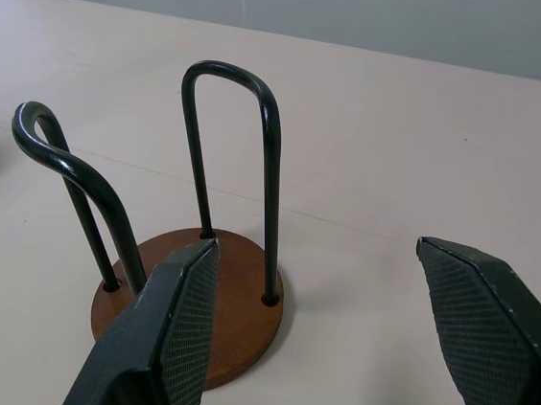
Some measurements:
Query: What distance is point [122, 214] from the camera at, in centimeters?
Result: 11.7 cm
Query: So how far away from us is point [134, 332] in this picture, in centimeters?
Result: 6.3 cm
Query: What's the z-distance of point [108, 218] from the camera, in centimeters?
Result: 11.5 cm
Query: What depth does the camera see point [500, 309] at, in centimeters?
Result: 6.6 cm
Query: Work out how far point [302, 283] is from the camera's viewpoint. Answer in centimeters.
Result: 22.6 cm
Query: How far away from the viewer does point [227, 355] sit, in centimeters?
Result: 18.3 cm
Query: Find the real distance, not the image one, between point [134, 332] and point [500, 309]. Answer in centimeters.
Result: 6.4 cm
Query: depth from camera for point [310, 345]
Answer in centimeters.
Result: 19.5 cm
